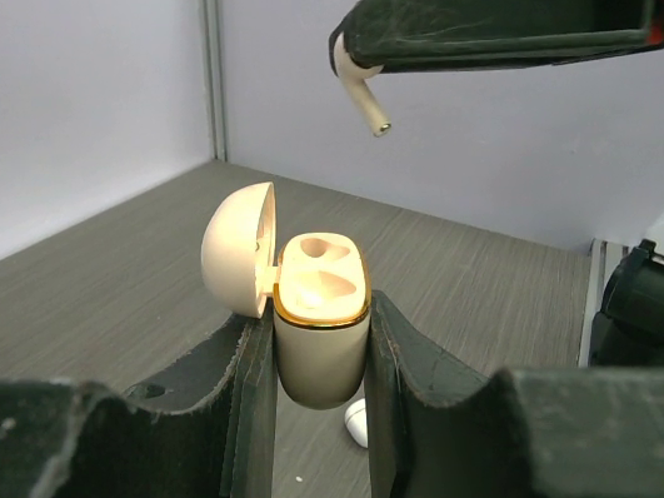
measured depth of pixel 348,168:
35.3 in
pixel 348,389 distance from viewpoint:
4.5 in
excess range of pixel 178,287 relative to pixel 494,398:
22.5 in
